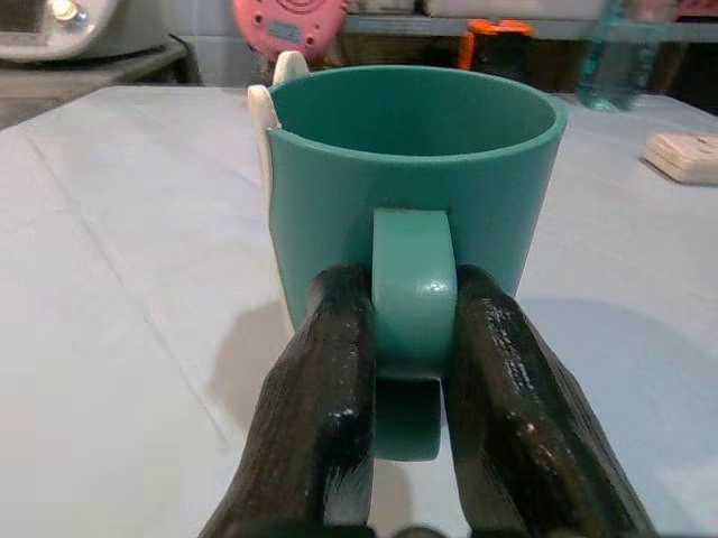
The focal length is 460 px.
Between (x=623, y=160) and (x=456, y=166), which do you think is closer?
(x=456, y=166)

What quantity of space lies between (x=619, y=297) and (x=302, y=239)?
7.33 inches

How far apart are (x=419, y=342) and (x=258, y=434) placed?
0.097 ft

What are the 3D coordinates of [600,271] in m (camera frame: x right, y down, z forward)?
(0.131, 0.003, 0.248)

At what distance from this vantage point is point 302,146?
0.095 m

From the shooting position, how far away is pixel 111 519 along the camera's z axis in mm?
130

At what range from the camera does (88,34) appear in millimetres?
641

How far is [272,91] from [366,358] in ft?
0.334

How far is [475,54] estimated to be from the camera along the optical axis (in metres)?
0.513

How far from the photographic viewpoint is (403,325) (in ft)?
0.250

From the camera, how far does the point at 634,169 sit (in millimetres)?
387

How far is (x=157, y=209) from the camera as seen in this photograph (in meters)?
0.299

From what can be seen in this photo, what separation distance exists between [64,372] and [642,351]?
23.6 cm

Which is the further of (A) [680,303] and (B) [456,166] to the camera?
(A) [680,303]

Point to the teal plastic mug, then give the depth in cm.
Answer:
[412,167], 8.7 cm

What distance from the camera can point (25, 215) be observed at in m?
0.287

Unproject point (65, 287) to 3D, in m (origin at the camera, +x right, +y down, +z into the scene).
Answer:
(-0.144, 0.011, 0.224)

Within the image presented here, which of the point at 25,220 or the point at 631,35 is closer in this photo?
the point at 25,220
